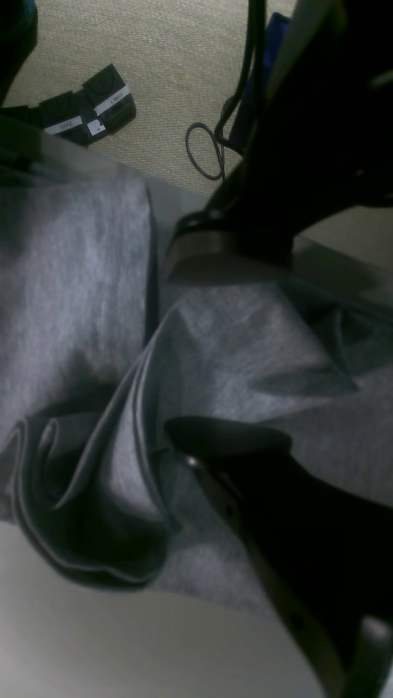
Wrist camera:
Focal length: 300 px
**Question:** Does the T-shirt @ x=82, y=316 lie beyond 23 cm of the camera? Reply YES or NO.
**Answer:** NO

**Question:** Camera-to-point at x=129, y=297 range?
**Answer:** 13.9 cm

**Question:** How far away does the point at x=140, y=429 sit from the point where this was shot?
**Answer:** 11.9 cm

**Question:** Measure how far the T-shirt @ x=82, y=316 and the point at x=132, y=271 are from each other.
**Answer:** 3.1 cm

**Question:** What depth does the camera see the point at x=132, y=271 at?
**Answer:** 14.0 cm

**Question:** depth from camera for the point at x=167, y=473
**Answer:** 14.7 cm

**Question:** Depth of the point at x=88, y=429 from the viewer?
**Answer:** 14.0 cm

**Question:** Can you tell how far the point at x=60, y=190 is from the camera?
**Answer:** 14.5 cm

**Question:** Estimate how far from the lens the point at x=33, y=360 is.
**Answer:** 14.5 cm

